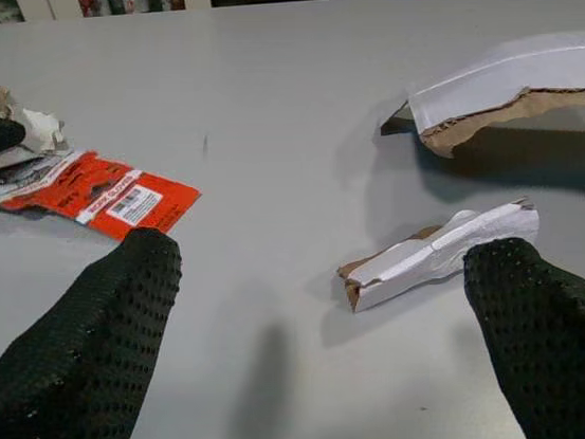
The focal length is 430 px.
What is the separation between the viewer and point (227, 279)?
0.661ft

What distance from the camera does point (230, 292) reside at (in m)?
0.195

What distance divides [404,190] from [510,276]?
0.174 metres

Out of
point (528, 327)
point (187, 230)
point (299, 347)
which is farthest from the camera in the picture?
point (187, 230)

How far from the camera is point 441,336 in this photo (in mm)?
172

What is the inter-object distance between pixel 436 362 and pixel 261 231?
0.355 feet

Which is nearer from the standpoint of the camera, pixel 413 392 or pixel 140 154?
pixel 413 392

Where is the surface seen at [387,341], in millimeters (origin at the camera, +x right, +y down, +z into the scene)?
(38, 49, 172)

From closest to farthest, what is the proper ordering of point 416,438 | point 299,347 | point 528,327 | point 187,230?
1. point 528,327
2. point 416,438
3. point 299,347
4. point 187,230

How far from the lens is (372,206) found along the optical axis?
0.241 metres

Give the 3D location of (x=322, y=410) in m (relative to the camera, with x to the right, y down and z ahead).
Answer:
(0.010, 0.067, 0.150)

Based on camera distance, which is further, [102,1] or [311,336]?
[102,1]

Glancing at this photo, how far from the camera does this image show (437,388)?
6.08 inches

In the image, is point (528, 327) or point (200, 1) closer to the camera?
point (528, 327)

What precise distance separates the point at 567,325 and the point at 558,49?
0.808ft

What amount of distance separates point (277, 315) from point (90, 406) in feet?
0.411

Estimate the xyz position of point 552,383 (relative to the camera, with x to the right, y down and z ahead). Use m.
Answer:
(0.043, 0.027, 0.071)

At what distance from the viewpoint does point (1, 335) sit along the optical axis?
18.1 centimetres

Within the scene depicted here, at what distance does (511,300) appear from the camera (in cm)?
8.2

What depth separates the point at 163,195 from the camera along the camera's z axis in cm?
25.0

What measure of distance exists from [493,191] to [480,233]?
7.5 centimetres

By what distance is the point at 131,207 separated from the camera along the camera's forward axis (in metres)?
0.237

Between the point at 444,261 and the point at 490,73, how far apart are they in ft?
0.425
